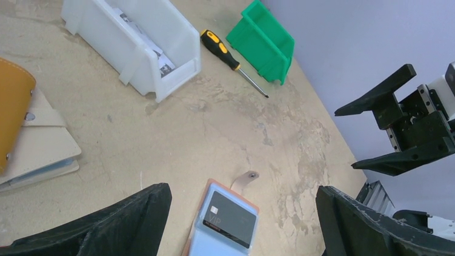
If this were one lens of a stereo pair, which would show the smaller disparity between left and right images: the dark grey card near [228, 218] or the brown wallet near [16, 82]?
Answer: the dark grey card
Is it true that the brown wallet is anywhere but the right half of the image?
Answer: yes
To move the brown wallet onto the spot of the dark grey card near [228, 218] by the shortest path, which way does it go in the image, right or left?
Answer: right
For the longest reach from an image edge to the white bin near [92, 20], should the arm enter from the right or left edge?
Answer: right
